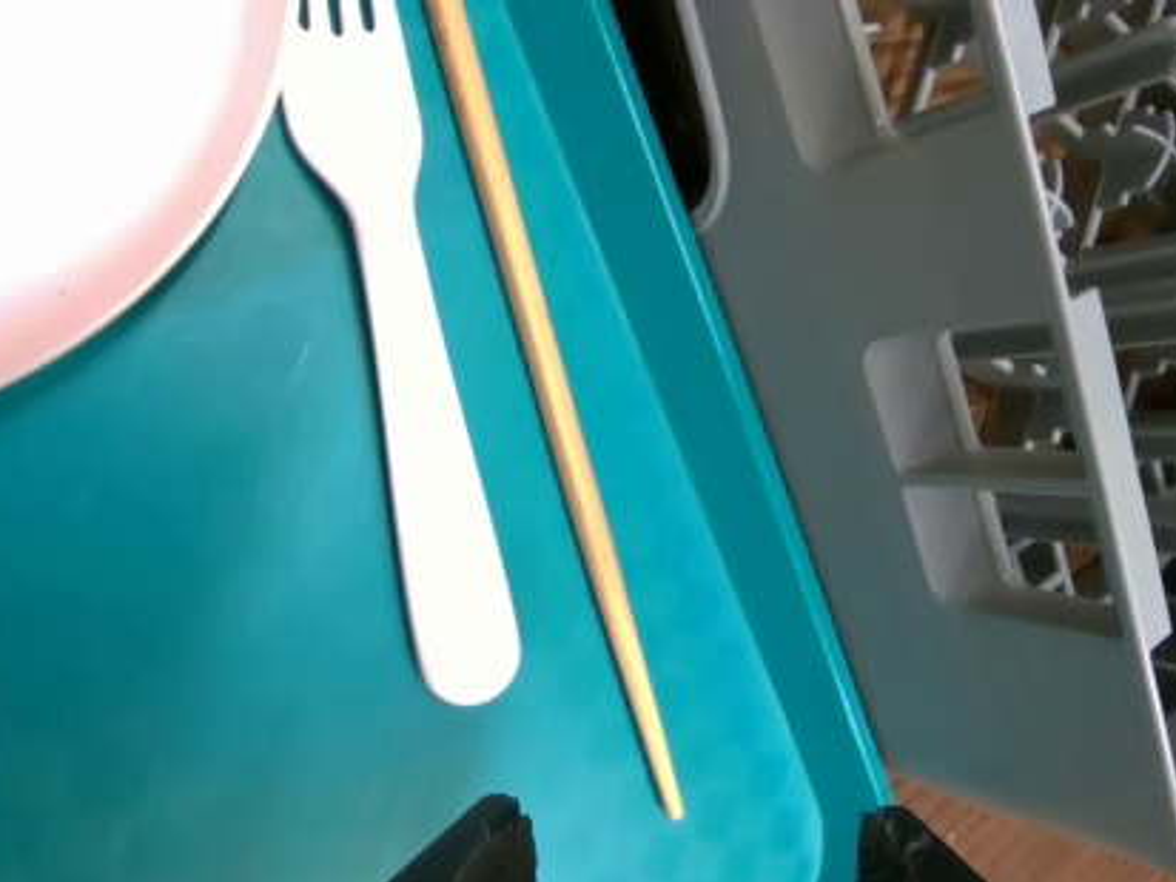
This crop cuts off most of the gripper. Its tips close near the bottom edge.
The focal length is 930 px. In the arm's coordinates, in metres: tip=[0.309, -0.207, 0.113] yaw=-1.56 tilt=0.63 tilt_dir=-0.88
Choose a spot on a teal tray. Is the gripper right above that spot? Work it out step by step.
Teal tray: at (129, 755)
Spot straight below the gripper: (422, 637)
Offset right in the image ≈ -0.054 m
Offset up in the image ≈ -0.018 m
Image right, in the arm's axes = (cos(yaw), sin(yaw)) = (cos(-1.56), sin(-1.56)) = (0.011, -1.000)
Image up, in the arm's axes = (-sin(yaw), cos(yaw)) = (1.000, 0.011)
Move = offset right × image right + offset up × image up = -0.054 × (0.011, -1.000) + (-0.018) × (1.000, 0.011) = (-0.019, 0.054) m
Goal = tip + move = (0.309, -0.207) + (-0.019, 0.054) = (0.290, -0.153) m
Length of the move = √((-0.019)² + 0.054²) = 0.057 m
Lined up (within 0.02 m)? 0.057 ≥ 0.02, so no
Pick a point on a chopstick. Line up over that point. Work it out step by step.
Chopstick: at (462, 69)
Spot straight below the gripper: (422, 637)
Offset right in the image ≈ 0.009 m
Offset up in the image ≈ 0.117 m
Image right, in the arm's axes = (cos(yaw), sin(yaw)) = (cos(-1.56), sin(-1.56)) = (0.011, -1.000)
Image up, in the arm's axes = (-sin(yaw), cos(yaw)) = (1.000, 0.011)
Move = offset right × image right + offset up × image up = 0.009 × (0.011, -1.000) + 0.117 × (1.000, 0.011) = (0.117, -0.008) m
Goal = tip + move = (0.309, -0.207) + (0.117, -0.008) = (0.426, -0.215) m
Length of the move = √(0.117² + (-0.008)²) = 0.117 m
Lined up before moving (within 0.02 m)? 0.117 ≥ 0.02, so no
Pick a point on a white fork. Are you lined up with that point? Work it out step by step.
White fork: at (348, 89)
Spot straight below the gripper: (422, 637)
Offset right in the image ≈ -0.014 m
Offset up in the image ≈ 0.109 m
Image right, in the arm's axes = (cos(yaw), sin(yaw)) = (cos(-1.56), sin(-1.56)) = (0.011, -1.000)
Image up, in the arm's axes = (-sin(yaw), cos(yaw)) = (1.000, 0.011)
Move = offset right × image right + offset up × image up = -0.014 × (0.011, -1.000) + 0.109 × (1.000, 0.011) = (0.109, 0.015) m
Goal = tip + move = (0.309, -0.207) + (0.109, 0.015) = (0.418, -0.192) m
Length of the move = √(0.109² + 0.015²) = 0.110 m
Lined up (within 0.02 m)? 0.110 ≥ 0.02, so no
